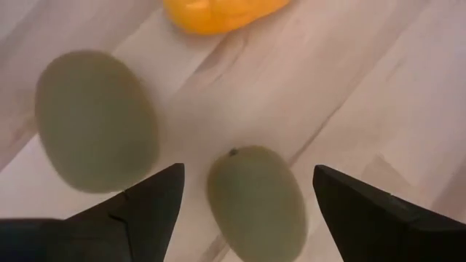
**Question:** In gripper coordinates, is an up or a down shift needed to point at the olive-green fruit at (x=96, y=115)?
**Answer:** Up.

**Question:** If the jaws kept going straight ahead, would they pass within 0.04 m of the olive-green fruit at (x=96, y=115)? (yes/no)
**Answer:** No.

